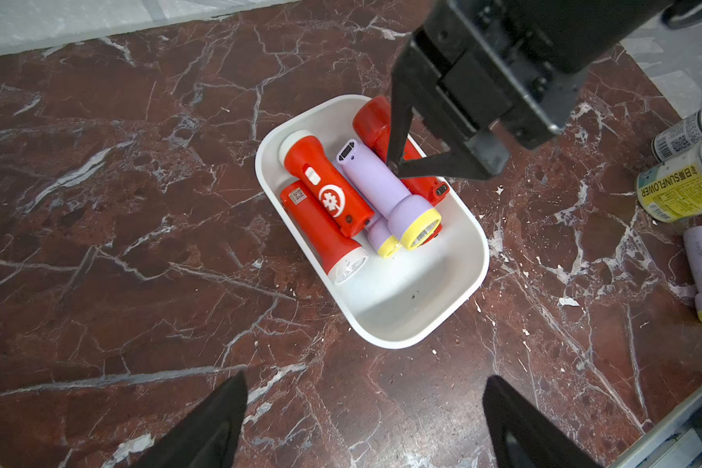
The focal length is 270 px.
the smaller lavender flashlight @ (381, 244) sideways correction ... 0.019 m to the right
the marble @ (107, 248) L-R distance from jaws ... 0.274 m to the left
fingertip approach offset of the marble @ (107, 248) ... 0.188 m
